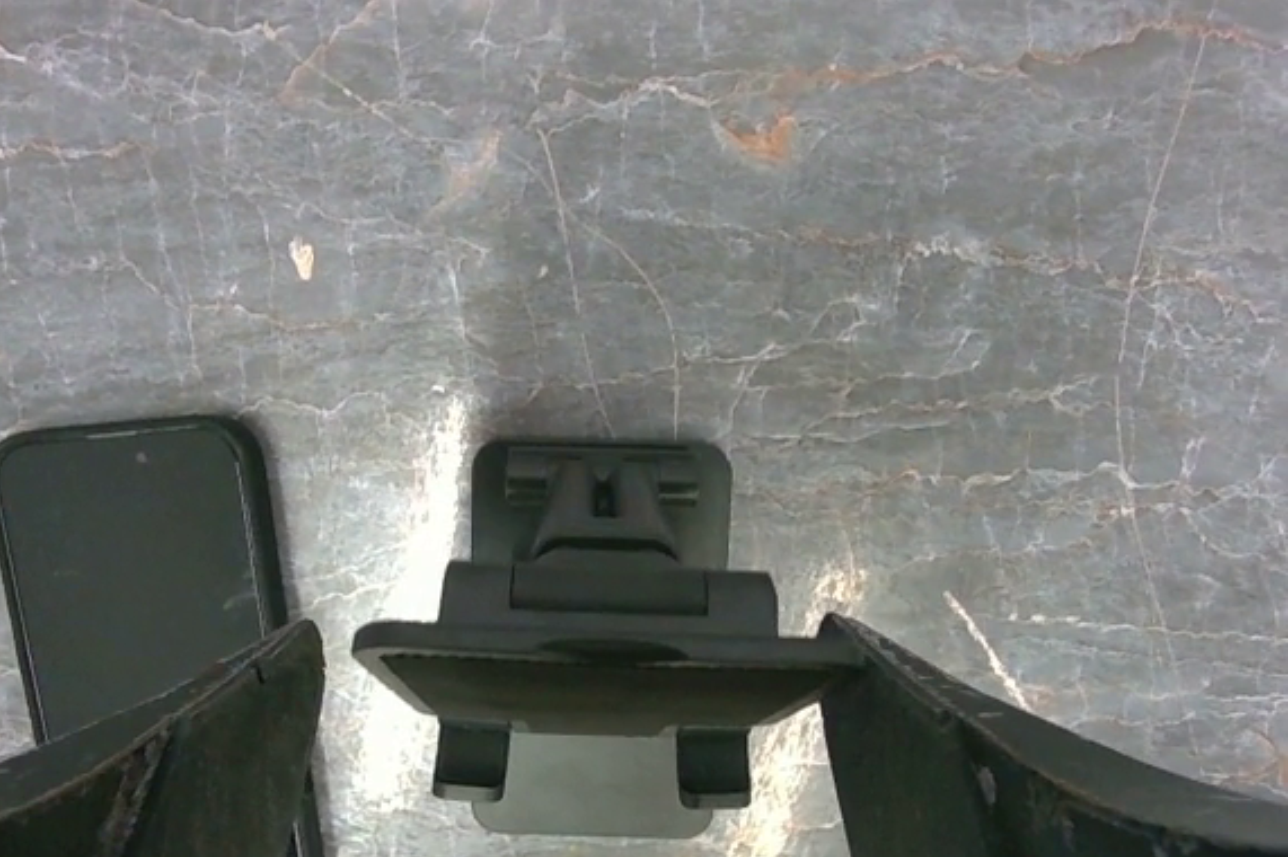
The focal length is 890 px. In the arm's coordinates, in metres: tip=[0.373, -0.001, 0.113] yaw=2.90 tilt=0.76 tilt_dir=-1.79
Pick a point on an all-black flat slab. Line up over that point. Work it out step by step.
All-black flat slab: pixel (125, 553)
Where the gripper would land: (569, 643)
Gap right in the picture ~ -0.126 m
Gap up in the picture ~ 0.003 m
Picture right, in the arm's axes = (cos(yaw), sin(yaw)) = (cos(2.90), sin(2.90)) = (-0.971, 0.239)
Picture up, in the arm's axes = (-sin(yaw), cos(yaw)) = (-0.239, -0.971)
Move = gap right * picture right + gap up * picture up = -0.126 * (-0.971, 0.239) + 0.003 * (-0.239, -0.971) = (0.122, -0.033) m
Goal = tip + move = (0.373, -0.001) + (0.122, -0.033) = (0.495, -0.034) m
Length of the move = sqrt(0.122**2 + (-0.033)**2) = 0.126 m
Already lined up (within 0.02 m)? 0.126 >= 0.02, so no
